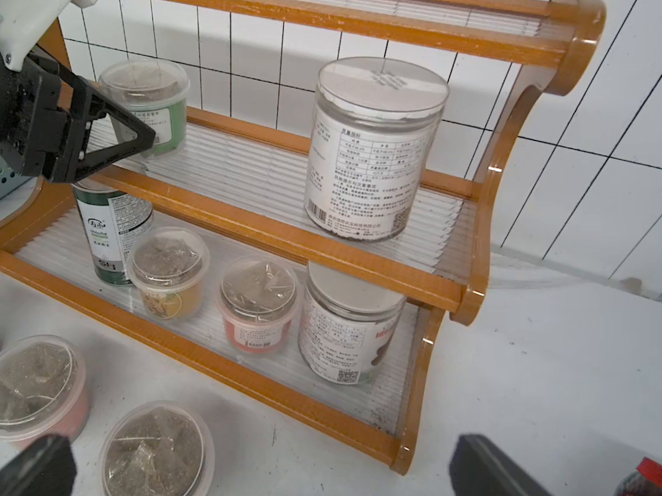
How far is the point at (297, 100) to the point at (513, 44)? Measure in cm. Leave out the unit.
38.1
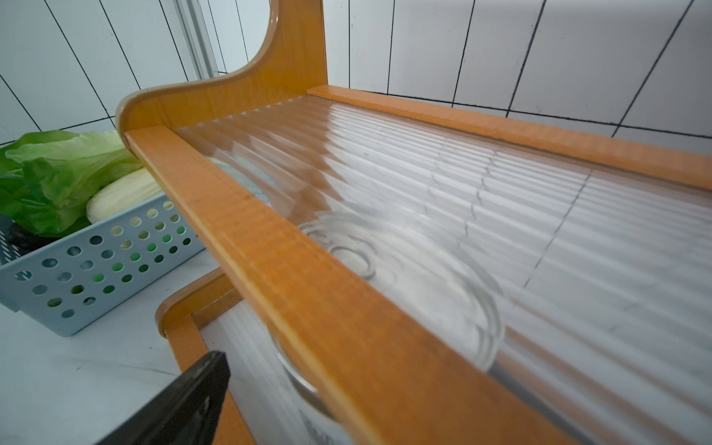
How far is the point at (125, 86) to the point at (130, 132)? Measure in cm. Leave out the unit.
42.3
